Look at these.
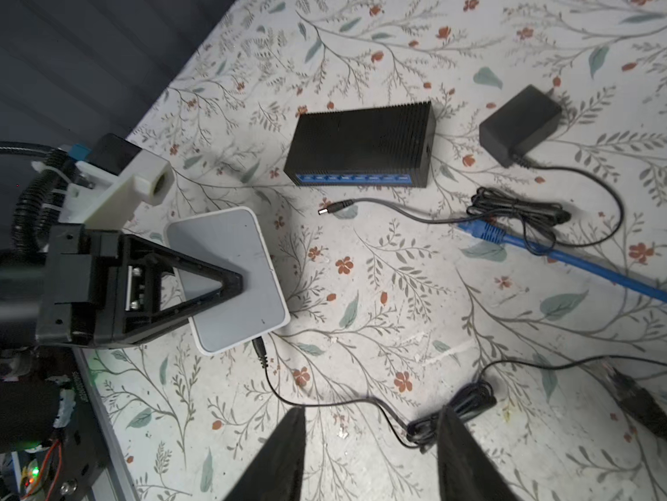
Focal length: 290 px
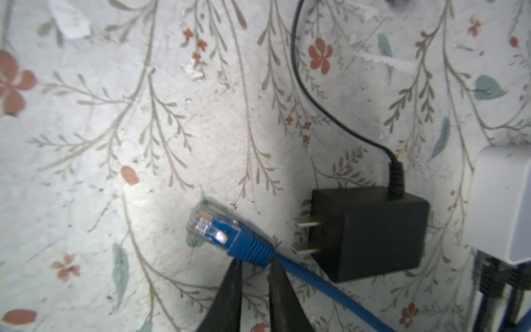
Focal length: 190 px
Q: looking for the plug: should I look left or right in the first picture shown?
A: Right
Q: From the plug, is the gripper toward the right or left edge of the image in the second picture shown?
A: Left
